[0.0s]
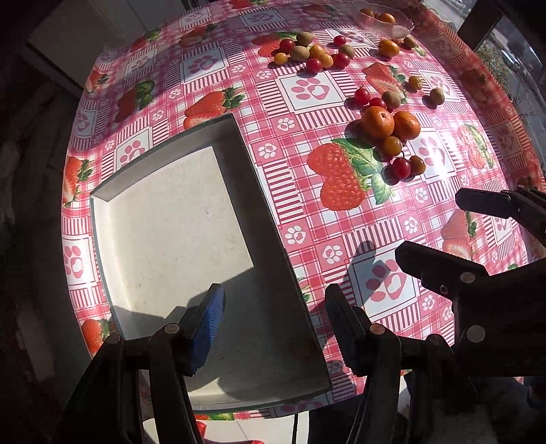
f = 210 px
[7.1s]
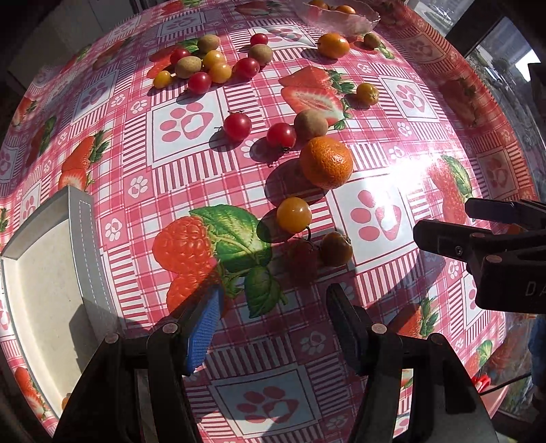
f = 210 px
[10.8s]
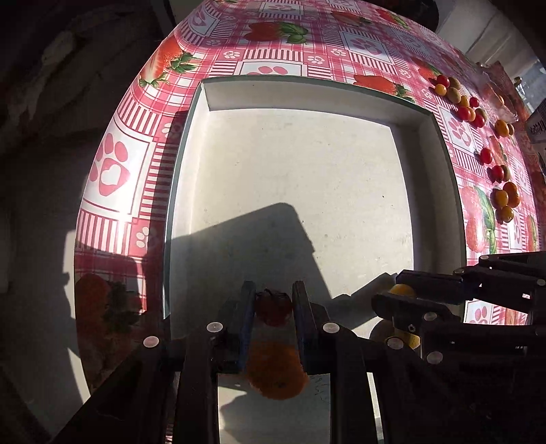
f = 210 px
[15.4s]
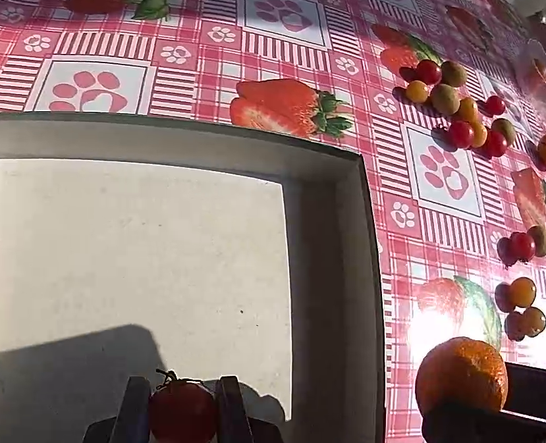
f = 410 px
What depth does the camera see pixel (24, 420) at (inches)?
5.7 in.
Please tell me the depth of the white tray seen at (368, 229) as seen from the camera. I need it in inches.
8.4 in.
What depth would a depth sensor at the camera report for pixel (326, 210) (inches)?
9.6 in.
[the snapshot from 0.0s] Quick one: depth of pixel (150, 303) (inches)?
8.2 in.
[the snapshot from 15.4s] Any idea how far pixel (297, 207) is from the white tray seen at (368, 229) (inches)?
1.8 in.
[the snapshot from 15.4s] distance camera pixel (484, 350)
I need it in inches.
5.1 in.
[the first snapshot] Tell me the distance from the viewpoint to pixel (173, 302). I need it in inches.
8.2 in.
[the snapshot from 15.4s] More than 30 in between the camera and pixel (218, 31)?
No.
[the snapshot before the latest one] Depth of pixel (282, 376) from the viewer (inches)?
4.0 in.
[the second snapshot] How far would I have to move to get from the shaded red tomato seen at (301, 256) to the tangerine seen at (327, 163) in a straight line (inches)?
2.4 in.
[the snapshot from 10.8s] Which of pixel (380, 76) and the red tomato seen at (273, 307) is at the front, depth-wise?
The red tomato seen at (273, 307).
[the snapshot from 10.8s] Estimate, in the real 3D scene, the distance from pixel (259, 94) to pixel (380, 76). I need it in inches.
6.6 in.
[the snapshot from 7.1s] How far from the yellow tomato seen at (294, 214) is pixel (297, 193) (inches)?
1.1 in.
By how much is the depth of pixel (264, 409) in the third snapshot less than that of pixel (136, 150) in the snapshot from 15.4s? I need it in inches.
3.4 in.
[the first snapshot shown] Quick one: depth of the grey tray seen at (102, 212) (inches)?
8.3 in.
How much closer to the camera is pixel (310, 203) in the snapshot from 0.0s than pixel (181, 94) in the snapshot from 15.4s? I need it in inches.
1.5 in.
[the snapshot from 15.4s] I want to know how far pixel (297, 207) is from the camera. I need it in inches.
9.4 in.
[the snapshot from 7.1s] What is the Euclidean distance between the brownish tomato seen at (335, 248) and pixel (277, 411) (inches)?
5.6 in.
